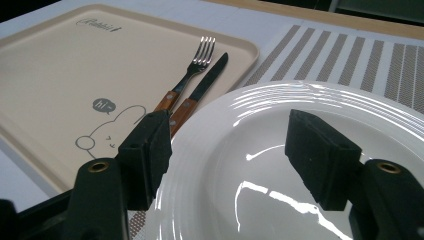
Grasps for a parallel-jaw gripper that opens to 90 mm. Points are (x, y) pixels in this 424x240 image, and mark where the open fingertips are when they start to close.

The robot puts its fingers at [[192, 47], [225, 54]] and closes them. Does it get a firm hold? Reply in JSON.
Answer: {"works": true}

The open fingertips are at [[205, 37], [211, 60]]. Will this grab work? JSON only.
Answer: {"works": false, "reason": "slips"}

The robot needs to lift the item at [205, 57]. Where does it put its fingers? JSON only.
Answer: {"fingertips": [[190, 51], [221, 54]]}

